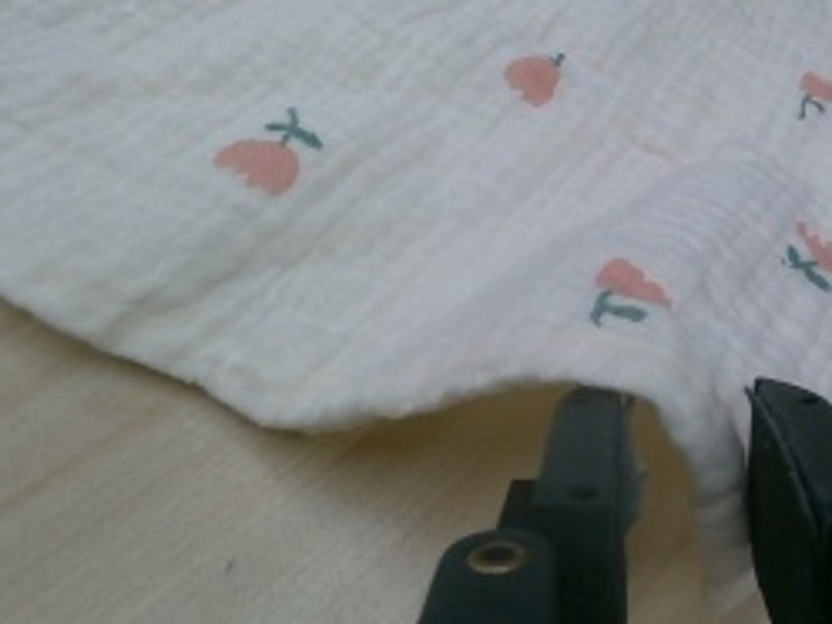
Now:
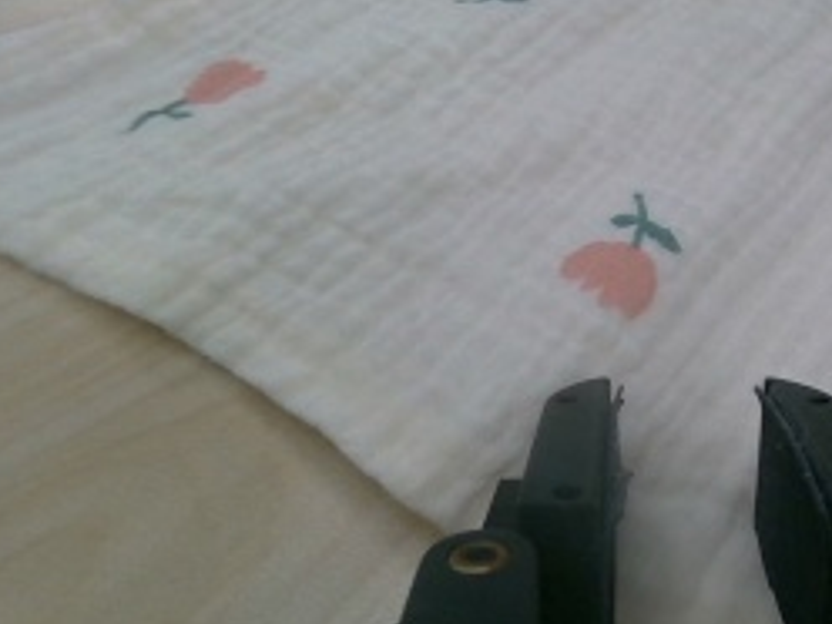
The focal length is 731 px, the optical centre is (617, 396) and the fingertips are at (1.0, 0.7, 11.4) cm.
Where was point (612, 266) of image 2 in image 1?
[260, 158]
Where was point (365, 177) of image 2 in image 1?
[23, 74]
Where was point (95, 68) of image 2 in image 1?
out of view
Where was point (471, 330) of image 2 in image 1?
[125, 201]
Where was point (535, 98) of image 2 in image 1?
[203, 27]
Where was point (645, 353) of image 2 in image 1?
[288, 220]
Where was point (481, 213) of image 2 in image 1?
[144, 114]
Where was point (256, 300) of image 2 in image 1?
out of view
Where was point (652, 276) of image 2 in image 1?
[295, 165]
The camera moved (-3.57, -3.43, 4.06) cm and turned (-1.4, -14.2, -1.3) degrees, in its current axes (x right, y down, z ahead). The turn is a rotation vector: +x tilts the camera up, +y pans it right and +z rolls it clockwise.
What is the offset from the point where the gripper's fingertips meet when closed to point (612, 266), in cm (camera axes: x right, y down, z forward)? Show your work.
Match in image 1: (260, 158)
Lens distortion: small
Without the rotation = (260, 158) rotated by (1.4, 14.2, 1.3) degrees = (467, 153)
Parallax in x = 467 - 612 = -145 px
Pixels from centre = 467 - 617 = -150 px
Depth = (focal length × move right - pixels from centre × move ahead) / parallax = (731 × (-3.57) - (-150) × 4.06) / (-145) = (-2609.67 - (-609)) / (-145) = -2000.67 / (-145) = 13.8 cm
Right of the camera = (x - centre x) × depth / focal length = (612 - 617) × 13.8 / 731 = -0.1 cm
Down from the camera = (y - centre y) × depth / focal length = (266 - 396) × 13.8 / 731 = -2.5 cm
Offset = (right, down, depth) - fingertips = (-0.1, -2.5, 13.8) - (1.0, 0.7, 11.4) = (-1.1, -3.2, 2.4) cm
Is that point where the fingertips would close? no
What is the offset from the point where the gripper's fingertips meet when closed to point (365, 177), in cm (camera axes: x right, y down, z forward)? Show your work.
Match in image 1: (23, 74)
Lens distortion: small
Without the rotation = (23, 74) rotated by (1.4, 14.2, 1.3) degrees = (280, 91)
Parallax in y = 91 - 177 = -86 px
Pixels from centre = 91 - 396 = -305 px
Depth = (focal length × move down - pixels from centre × move ahead) / parallax = (731 × (-3.43) - (-305) × 4.06) / (-86) = (-2507.33 - (-1238.3)) / (-86) = -1269.03 / (-86) = 14.8 cm
Right of the camera = (x - centre x) × depth / focal length = (365 - 617) × 14.8 / 731 = -5.1 cm
Down from the camera = (y - centre y) × depth / focal length = (177 - 396) × 14.8 / 731 = -4.4 cm
Offset = (right, down, depth) - fingertips = (-5.1, -4.4, 14.8) - (1.0, 0.7, 11.4) = (-6.1, -5.1, 3.4) cm
Is that point where the fingertips would close? no
